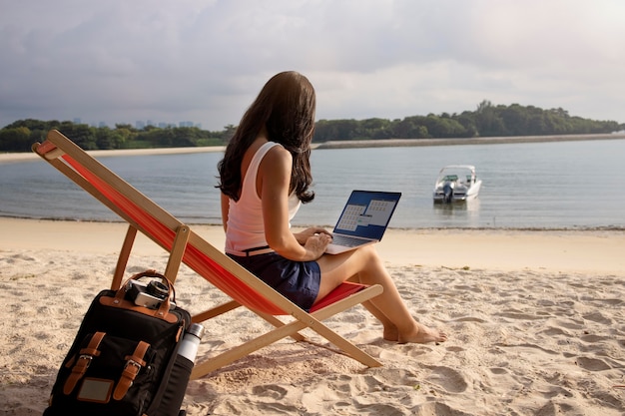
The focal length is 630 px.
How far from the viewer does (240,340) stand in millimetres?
3619

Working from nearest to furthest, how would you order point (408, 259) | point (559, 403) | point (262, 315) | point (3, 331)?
point (559, 403) → point (262, 315) → point (3, 331) → point (408, 259)

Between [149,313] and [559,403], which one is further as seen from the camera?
[559,403]

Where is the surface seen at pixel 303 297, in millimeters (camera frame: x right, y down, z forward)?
(-42, 398, 2814)

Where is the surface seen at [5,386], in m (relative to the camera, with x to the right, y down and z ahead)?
(-1.32, 0.77, 2.73)

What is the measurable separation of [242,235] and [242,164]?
1.08 feet

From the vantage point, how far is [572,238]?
11.2 m

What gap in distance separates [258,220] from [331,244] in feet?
1.44

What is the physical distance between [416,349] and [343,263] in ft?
2.25

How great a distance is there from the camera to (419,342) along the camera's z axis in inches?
133

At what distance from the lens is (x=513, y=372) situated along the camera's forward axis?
9.56 feet

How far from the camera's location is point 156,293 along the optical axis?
2.13 metres

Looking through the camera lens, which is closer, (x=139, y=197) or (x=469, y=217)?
(x=139, y=197)

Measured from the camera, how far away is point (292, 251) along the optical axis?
2.69 m

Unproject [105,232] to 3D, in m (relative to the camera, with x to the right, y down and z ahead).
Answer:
(-3.76, 0.45, 11.53)

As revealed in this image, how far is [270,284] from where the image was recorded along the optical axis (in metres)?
2.78

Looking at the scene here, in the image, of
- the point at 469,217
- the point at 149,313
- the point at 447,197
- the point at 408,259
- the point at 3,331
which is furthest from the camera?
the point at 447,197

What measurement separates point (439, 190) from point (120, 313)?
19.0 meters

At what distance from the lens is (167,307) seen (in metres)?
2.11

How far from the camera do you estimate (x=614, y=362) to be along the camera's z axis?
3012mm

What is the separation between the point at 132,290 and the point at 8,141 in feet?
242

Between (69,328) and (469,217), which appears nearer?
(69,328)

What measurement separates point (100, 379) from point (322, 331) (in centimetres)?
105
